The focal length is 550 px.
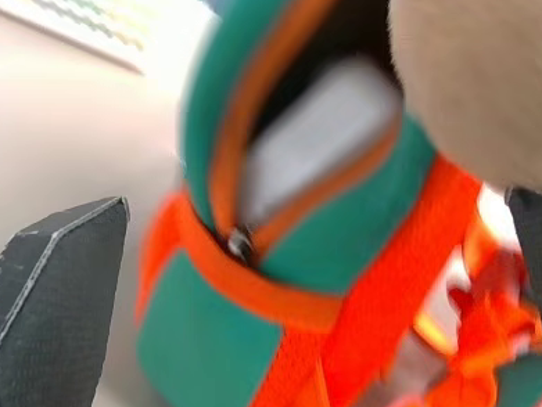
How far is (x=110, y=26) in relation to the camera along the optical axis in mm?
475

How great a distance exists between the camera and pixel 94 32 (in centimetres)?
48.0

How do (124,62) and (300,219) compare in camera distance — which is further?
(124,62)

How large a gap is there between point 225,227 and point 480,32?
10.2 centimetres

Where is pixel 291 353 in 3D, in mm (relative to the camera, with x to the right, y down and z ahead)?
(6, 46, 170)

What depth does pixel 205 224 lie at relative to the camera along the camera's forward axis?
17.5 cm

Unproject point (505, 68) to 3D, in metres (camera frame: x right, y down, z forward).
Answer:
(0.038, -0.022, 0.087)

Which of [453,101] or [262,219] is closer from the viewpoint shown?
[453,101]

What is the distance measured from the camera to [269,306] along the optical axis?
166mm

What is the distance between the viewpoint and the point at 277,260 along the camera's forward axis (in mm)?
164

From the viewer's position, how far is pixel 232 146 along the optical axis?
0.161m

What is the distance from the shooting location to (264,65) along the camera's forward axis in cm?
14.7

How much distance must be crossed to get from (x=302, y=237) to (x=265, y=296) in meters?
0.023

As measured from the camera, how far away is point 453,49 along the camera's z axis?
0.302ft

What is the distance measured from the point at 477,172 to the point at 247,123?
73mm

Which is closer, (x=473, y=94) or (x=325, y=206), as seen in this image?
(x=473, y=94)

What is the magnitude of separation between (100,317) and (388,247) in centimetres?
8.5

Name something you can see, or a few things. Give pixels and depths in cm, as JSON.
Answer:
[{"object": "white box", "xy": [318, 136], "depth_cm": 15.2}]
